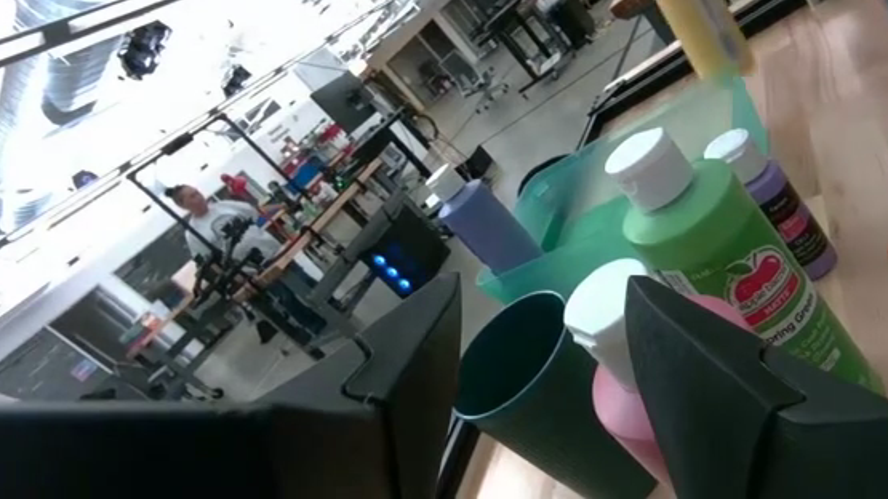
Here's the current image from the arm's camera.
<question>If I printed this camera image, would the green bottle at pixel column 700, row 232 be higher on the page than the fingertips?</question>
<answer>yes</answer>
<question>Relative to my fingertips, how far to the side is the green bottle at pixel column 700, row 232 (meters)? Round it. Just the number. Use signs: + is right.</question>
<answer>+0.06</answer>
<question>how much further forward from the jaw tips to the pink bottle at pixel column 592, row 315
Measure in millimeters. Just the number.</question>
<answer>18</answer>
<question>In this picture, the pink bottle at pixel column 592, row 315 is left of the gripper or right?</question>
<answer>right</answer>
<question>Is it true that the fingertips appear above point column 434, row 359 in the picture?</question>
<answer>yes</answer>
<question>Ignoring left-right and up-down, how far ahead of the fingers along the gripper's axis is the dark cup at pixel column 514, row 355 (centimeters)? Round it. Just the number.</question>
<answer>16</answer>
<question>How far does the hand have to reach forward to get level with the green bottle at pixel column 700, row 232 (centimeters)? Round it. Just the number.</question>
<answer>8</answer>
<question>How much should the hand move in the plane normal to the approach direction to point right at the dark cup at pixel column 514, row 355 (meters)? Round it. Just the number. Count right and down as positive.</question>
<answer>[-0.01, +0.13]</answer>
